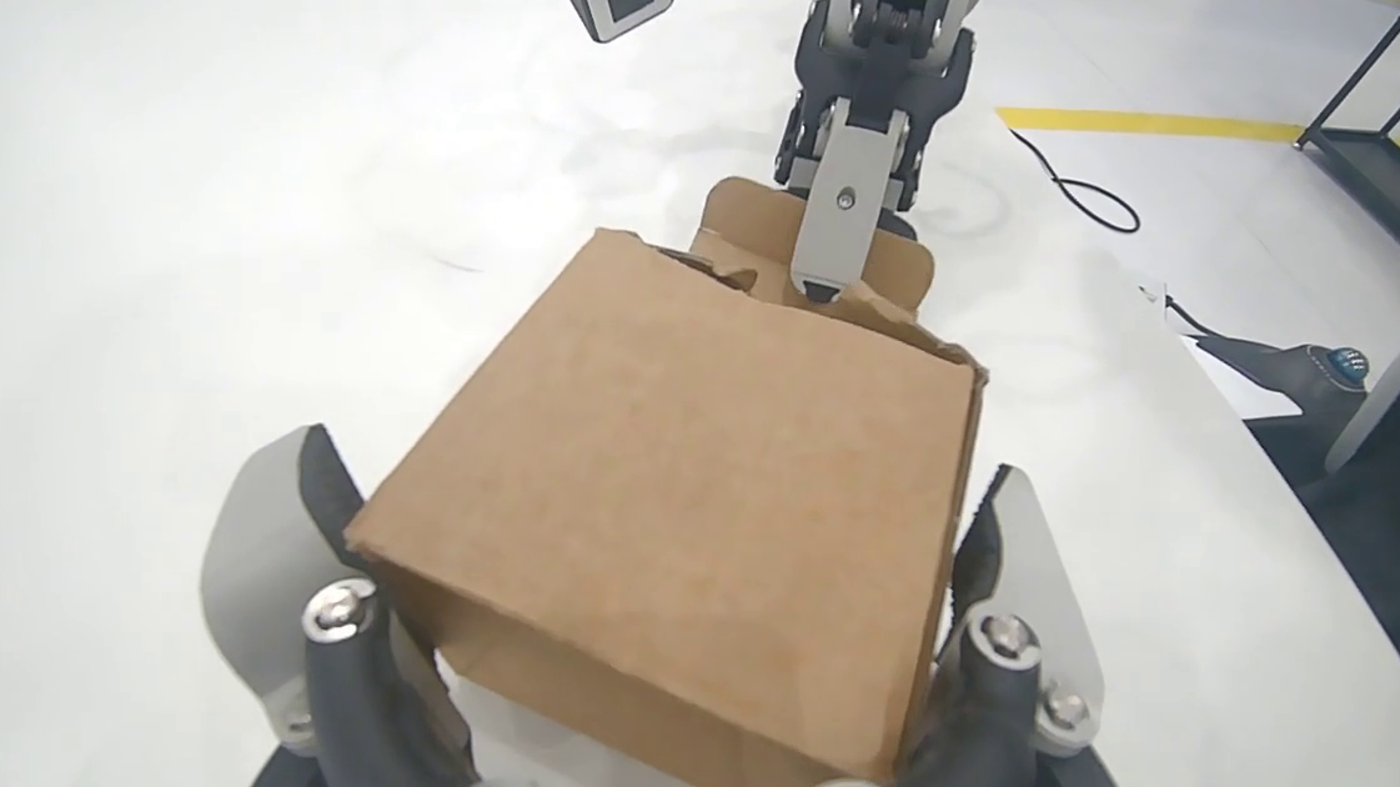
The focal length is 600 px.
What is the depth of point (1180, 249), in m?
1.282
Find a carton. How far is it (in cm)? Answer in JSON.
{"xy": [683, 524], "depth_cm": 8.9}
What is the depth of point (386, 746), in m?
0.068
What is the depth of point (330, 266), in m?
0.217
